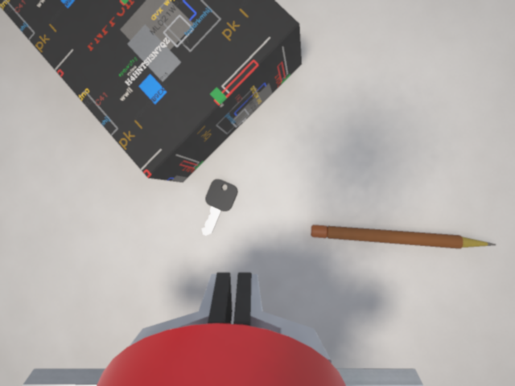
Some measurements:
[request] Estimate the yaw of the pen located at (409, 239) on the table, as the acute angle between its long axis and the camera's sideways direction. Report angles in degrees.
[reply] 3
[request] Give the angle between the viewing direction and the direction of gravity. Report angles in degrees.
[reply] 10
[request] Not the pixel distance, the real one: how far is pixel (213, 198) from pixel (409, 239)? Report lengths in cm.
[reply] 12
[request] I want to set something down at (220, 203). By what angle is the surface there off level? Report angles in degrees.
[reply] 0
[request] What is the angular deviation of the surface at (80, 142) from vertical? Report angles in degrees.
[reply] 90
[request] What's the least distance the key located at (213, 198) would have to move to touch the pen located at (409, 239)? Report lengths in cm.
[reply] 5
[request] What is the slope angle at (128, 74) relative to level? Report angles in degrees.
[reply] 0
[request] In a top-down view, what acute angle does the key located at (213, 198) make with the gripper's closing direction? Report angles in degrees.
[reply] 67
